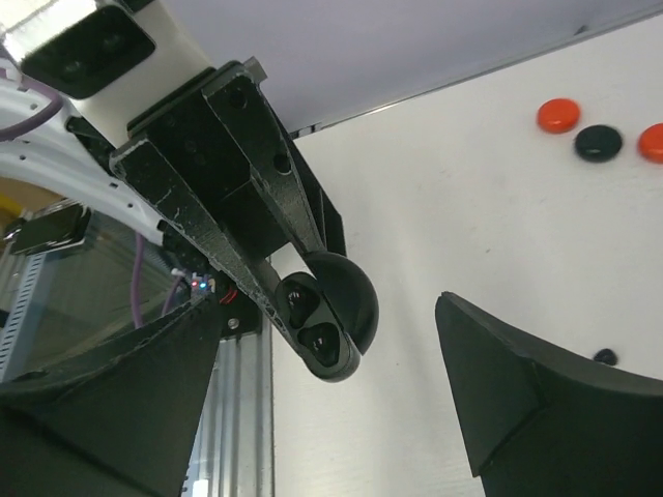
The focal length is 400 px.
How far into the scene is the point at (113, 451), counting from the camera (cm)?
7.6 cm
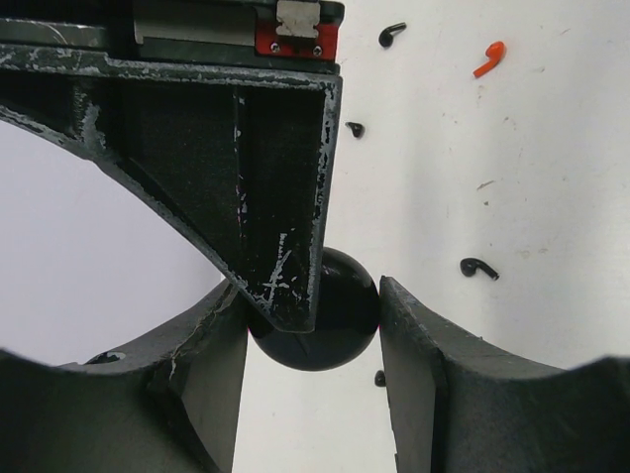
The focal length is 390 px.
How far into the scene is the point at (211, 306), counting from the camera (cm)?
11.0 cm
